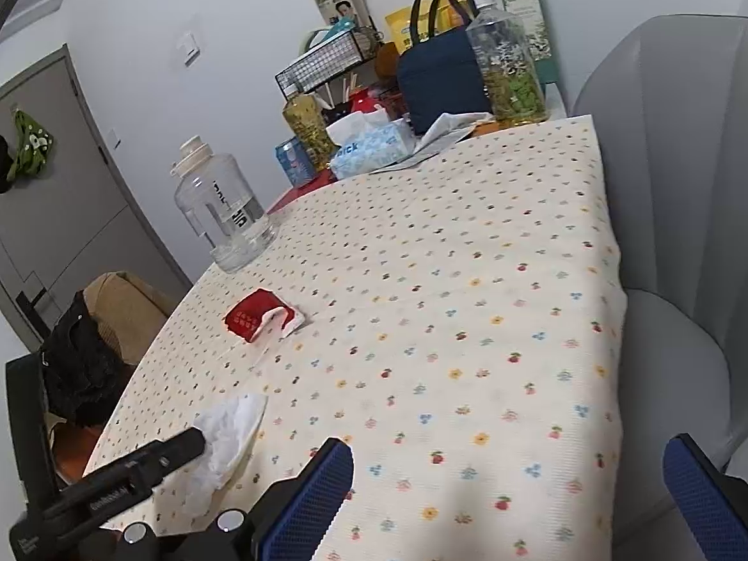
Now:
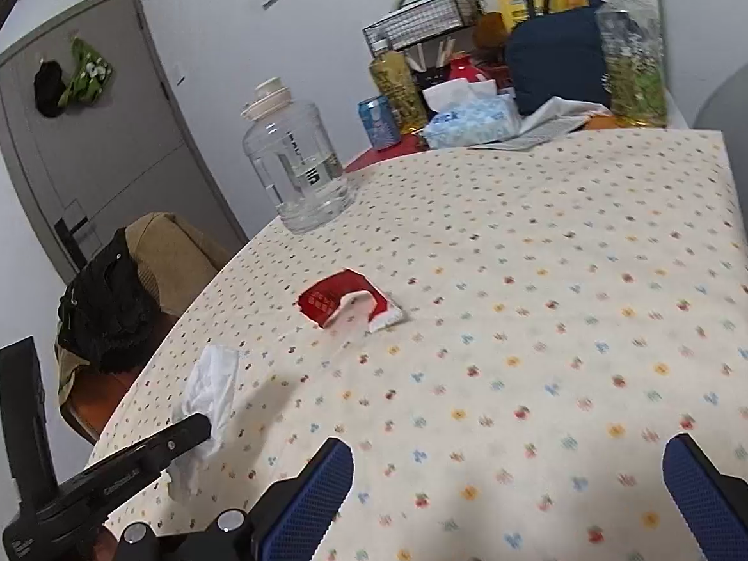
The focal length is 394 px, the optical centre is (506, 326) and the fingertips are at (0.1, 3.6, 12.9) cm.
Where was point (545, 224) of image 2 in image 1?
[420, 226]
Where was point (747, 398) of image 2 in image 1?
[575, 331]
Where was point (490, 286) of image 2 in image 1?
[371, 284]
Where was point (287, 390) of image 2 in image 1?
[224, 396]
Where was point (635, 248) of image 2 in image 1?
[490, 230]
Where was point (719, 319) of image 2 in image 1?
[554, 272]
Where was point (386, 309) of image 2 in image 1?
[293, 317]
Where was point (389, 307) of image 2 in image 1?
[295, 315]
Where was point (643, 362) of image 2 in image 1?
[482, 318]
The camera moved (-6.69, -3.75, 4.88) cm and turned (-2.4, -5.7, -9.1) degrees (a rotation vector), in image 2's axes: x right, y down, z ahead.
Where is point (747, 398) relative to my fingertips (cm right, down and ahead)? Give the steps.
Match in image 1: (575, 331)
Lens distortion: too large to triangulate
Estimated depth ~ 18.3 cm
Right of the camera ~ 13.2 cm
Down from the camera ~ 3.9 cm
From the fingertips = (right, down, depth) - fingertips = (13.2, 3.9, 18.3) - (0.1, 3.6, 12.9) = (13.1, 0.3, 5.4) cm
Would closing now pinch that exact spot? no
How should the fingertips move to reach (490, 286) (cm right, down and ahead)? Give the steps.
Match in image 1: (371, 284)
Lens distortion: too large to triangulate
Estimated depth ~ 29.9 cm
Right of the camera = (x - centre x) * depth / focal length = (490 - 506) * 29.9 / 394 = -1.2 cm
Down from the camera = (y - centre y) * depth / focal length = (286 - 326) * 29.9 / 394 = -3.0 cm
From the fingertips = (right, down, depth) - fingertips = (-1.2, -3.0, 29.9) - (0.1, 3.6, 12.9) = (-1.3, -6.6, 17.0) cm
Would closing now pinch that exact spot? no
